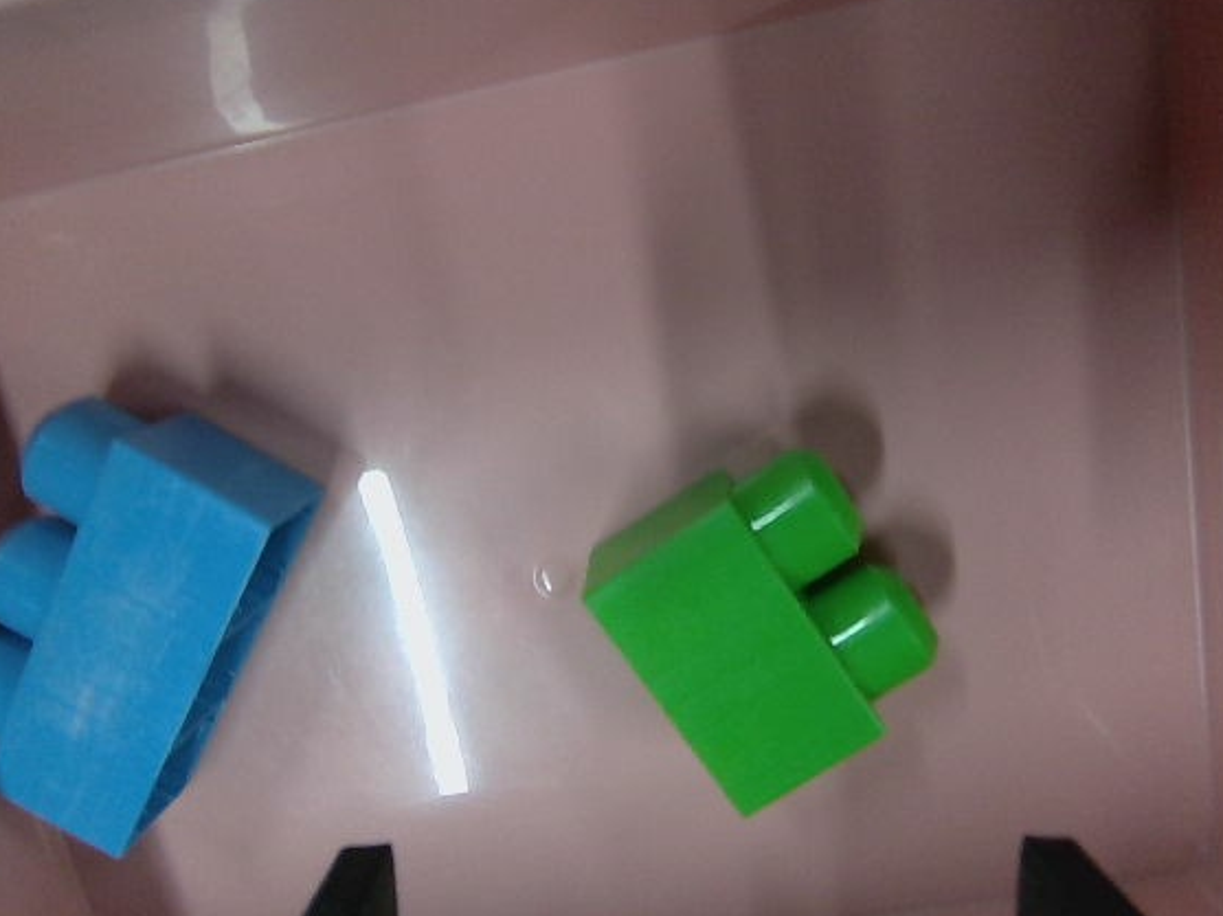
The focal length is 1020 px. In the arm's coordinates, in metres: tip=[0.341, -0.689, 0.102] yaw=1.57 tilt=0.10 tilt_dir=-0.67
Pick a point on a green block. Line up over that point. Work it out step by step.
Green block: at (736, 598)
Going straight down, the gripper lands at: (697, 702)
Offset right in the image ≈ 0.009 m
Offset up in the image ≈ 0.024 m
Image right, in the arm's axes = (cos(yaw), sin(yaw)) = (cos(1.57), sin(1.57)) = (0.001, 1.000)
Image up, in the arm's axes = (-sin(yaw), cos(yaw)) = (-1.000, 0.001)
Move = offset right * image right + offset up * image up = 0.009 * (0.001, 1.000) + 0.024 * (-1.000, 0.001) = (-0.024, 0.009) m
New position = tip + move = (0.341, -0.689) + (-0.024, 0.009) = (0.317, -0.680) m
Length of the move = sqrt((-0.024)^2 + 0.009^2) = 0.026 m
Lined up already (within 0.02 m)? 0.026 >= 0.02, so no
